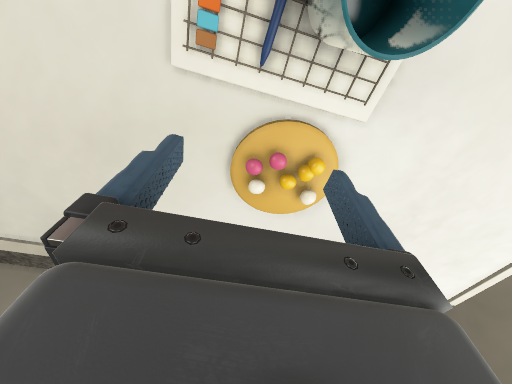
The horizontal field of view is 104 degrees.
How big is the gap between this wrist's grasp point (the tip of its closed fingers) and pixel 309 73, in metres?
0.16

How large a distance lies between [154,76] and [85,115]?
12.0 centimetres

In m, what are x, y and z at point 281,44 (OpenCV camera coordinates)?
(0.028, -0.163, 0.223)

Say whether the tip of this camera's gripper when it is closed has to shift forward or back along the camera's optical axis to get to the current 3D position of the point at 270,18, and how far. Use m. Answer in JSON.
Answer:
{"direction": "forward", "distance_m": 0.059}

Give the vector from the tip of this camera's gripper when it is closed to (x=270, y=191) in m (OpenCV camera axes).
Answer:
(0.022, 0.019, 0.182)

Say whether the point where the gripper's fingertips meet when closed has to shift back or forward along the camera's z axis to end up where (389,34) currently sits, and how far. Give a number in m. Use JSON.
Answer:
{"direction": "forward", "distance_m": 0.025}

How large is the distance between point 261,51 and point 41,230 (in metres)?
0.55

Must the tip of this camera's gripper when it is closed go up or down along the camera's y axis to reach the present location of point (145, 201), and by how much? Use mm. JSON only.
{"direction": "down", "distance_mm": 25}

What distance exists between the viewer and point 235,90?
25.7 centimetres

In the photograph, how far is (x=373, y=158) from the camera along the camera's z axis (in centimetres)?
31.1

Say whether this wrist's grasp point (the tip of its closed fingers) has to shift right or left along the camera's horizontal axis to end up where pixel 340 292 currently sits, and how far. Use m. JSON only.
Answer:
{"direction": "right", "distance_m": 0.021}

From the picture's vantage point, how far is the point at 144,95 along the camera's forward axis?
0.26 meters

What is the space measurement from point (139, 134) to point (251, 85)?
17.7 centimetres

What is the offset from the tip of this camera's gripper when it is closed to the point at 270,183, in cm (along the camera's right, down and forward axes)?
(2.1, 0.7, 17.2)

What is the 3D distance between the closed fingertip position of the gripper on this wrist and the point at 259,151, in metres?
0.14

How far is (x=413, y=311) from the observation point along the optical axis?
56 millimetres

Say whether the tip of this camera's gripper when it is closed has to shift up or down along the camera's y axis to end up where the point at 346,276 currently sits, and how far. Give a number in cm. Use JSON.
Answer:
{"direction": "down", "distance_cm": 4.6}

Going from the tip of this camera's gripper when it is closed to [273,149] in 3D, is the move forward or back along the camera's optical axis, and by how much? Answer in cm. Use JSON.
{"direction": "forward", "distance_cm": 13.7}

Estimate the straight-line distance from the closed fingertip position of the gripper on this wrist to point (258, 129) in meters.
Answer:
0.14

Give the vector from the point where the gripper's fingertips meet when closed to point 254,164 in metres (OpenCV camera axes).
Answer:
(-0.004, -0.018, 0.131)
